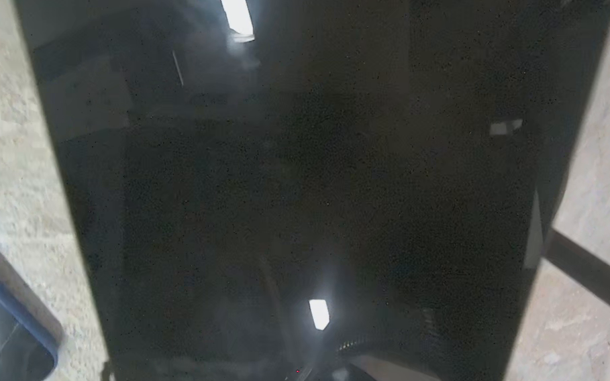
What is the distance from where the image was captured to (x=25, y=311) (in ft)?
0.584

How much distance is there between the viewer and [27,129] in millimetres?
147

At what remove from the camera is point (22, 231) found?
0.535 ft

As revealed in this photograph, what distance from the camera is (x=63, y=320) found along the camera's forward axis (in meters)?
0.188

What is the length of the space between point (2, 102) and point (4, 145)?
0.014 metres

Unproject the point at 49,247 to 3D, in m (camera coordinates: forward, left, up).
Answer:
(0.170, 0.095, -0.019)

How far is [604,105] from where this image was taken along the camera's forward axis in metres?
0.289

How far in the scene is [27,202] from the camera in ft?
0.520

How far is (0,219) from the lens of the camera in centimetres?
15.8

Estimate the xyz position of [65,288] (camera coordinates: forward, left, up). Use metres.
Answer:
(0.181, 0.094, -0.035)

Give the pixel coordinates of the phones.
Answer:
[306,145]

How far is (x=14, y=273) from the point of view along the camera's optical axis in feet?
0.558
